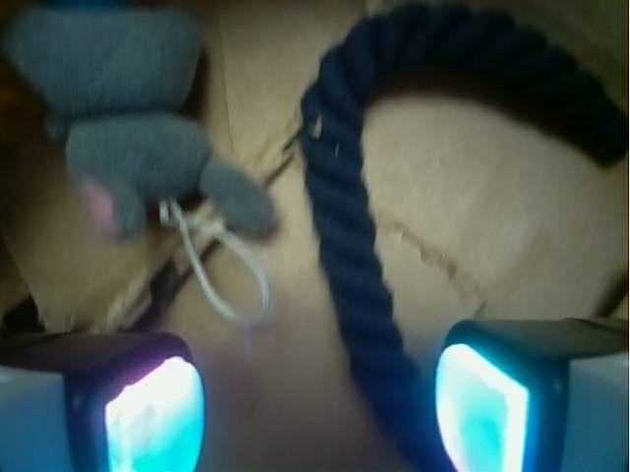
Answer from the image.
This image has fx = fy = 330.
[request] What depth does the camera see point (146, 67) at?
[reply] 7.8 cm.
[request] Guess how far point (421, 226) is from the lens.
[reply] 9.8 cm.
[request] 21 cm — is point (430, 376) closer than that to the camera? (yes/no)
[reply] Yes.
[request] Check: point (350, 55) nearer than 20 cm to camera? (yes/no)
[reply] Yes.
